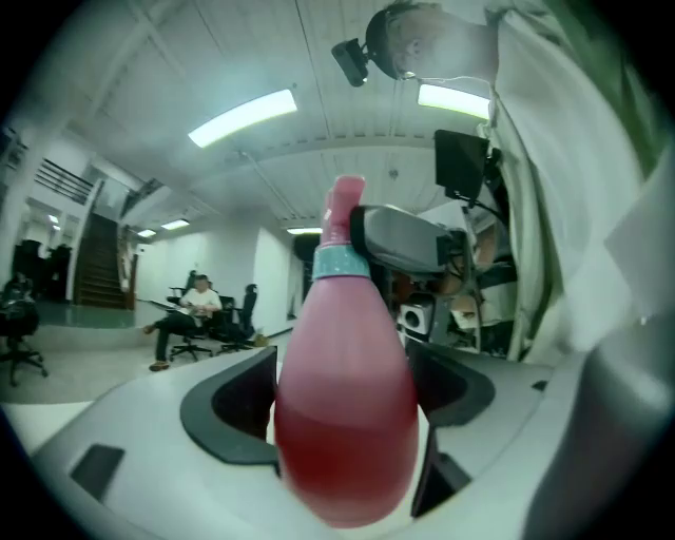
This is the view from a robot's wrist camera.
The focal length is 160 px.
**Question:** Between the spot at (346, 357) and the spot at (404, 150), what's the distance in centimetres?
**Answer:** 239 centimeters

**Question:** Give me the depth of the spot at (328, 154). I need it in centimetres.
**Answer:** 182 centimeters

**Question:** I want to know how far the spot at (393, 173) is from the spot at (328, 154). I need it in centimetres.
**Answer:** 101 centimeters

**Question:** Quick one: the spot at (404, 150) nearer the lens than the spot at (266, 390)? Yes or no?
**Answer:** no

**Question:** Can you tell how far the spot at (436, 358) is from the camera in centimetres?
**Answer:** 8 centimeters

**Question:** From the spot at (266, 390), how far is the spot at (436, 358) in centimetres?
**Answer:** 11 centimeters

